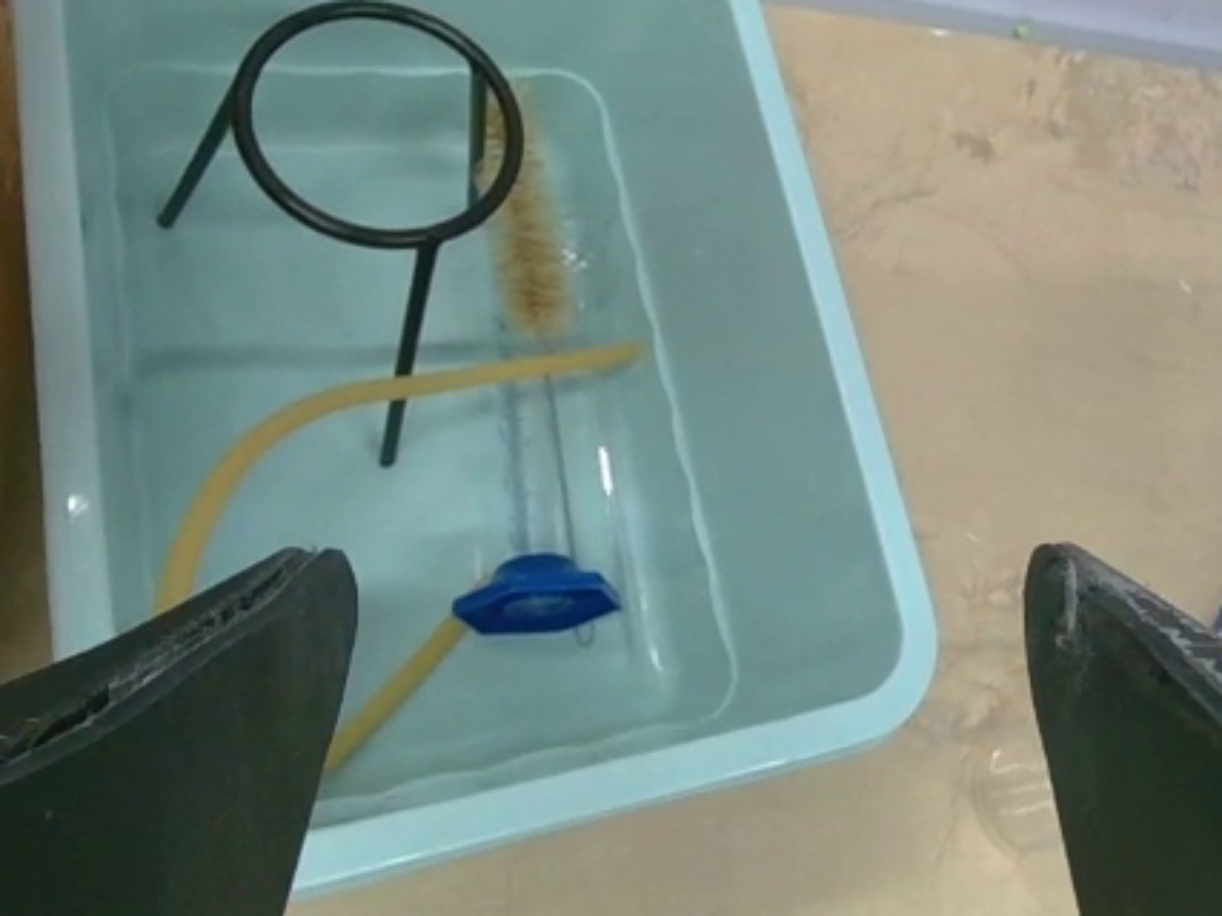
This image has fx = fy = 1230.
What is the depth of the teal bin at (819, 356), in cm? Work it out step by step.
True size: about 21.5 cm
Edges: (38, 392), (810, 187)
Size in pixels = sqrt((810 - 38)^2 + (392 - 187)^2) = 799 px
Distance from the camera = focal length * true size / size in pixels = 1230 * 21.5 / 799 = 33.1 cm
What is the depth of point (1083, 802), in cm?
12.4
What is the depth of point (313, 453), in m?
0.433
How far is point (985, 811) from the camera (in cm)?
48.7
